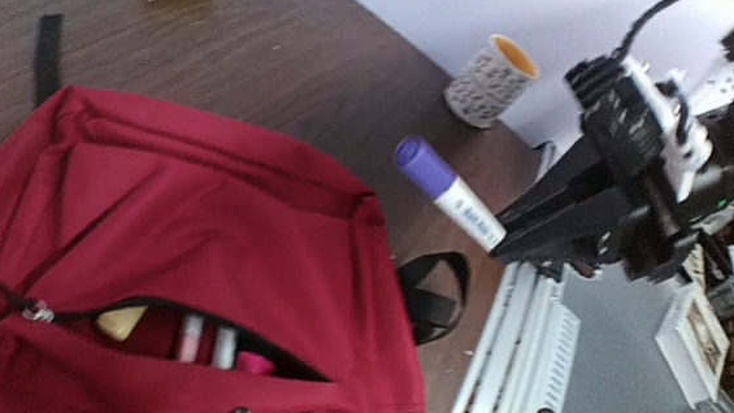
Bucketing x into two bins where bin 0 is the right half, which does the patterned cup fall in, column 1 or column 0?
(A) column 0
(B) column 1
A
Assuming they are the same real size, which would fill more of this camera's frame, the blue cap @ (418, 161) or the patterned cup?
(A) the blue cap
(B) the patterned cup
A
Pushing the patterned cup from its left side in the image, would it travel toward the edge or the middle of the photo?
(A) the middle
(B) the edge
B
